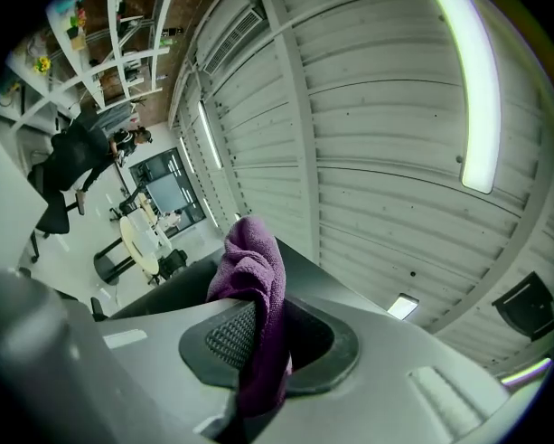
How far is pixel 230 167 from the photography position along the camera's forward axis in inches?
102.76

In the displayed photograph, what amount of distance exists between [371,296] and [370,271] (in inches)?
19.45

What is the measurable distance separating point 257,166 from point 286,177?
2.026 feet

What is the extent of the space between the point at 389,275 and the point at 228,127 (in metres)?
3.27

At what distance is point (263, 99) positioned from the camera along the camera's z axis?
1.33 meters

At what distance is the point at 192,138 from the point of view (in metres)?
3.27

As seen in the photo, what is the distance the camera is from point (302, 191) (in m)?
1.42

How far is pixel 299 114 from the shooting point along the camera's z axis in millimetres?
987

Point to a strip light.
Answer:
(475, 89)

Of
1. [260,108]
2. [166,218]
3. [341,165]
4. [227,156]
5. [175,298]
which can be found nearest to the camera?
[175,298]

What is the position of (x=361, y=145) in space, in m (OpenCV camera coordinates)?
(0.710, -0.636, 0.956)

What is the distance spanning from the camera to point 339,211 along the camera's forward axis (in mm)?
1449

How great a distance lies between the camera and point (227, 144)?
2.36 m

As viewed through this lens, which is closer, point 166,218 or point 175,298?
point 175,298

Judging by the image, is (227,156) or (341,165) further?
(227,156)

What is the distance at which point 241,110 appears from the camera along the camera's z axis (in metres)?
1.66

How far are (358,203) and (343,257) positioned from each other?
81.7 centimetres

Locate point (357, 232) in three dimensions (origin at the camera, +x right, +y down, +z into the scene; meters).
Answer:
(0.889, 0.120, 1.400)
